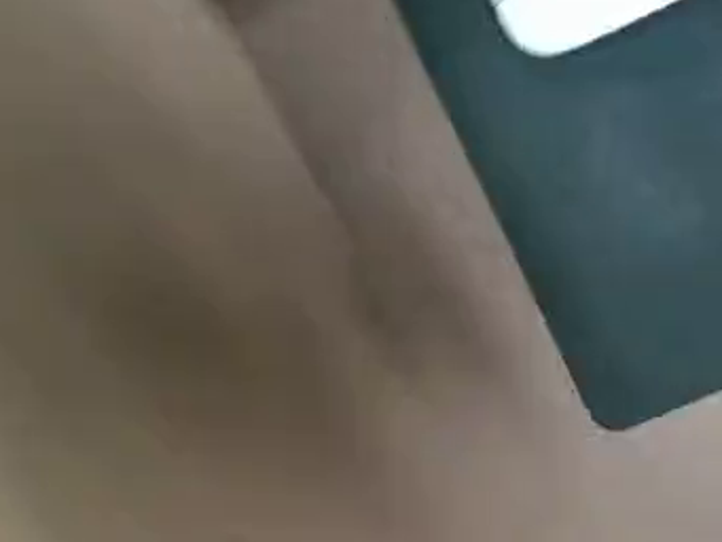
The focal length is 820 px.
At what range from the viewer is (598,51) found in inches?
12.33

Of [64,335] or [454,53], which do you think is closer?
[454,53]

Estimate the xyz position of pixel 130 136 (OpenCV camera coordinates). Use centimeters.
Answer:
(-9.8, -5.6, 35.5)

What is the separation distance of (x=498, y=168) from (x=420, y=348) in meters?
0.078

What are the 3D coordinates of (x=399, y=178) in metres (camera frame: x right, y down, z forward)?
(0.015, -0.036, 0.333)

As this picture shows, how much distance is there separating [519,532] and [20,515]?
238mm

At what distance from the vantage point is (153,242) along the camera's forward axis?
357 mm

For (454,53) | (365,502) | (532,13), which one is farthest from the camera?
(365,502)

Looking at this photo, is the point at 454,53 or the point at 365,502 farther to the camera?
the point at 365,502

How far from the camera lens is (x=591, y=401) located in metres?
0.324

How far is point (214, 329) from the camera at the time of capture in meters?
0.355

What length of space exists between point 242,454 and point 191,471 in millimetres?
27

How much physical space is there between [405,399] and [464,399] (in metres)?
0.025

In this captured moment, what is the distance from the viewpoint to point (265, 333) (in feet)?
1.150

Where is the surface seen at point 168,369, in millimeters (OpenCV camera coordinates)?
(-86, 44, 361)

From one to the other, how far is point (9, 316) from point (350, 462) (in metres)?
0.171

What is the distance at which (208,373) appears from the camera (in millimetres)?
357

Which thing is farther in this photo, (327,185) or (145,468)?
(145,468)

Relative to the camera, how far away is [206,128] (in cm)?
34.8

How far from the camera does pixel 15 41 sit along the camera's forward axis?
0.361 metres

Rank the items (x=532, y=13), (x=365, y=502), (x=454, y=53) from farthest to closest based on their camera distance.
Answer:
(x=365, y=502) > (x=454, y=53) > (x=532, y=13)

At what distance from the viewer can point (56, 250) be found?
0.367 m

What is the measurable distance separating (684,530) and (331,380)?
157 mm
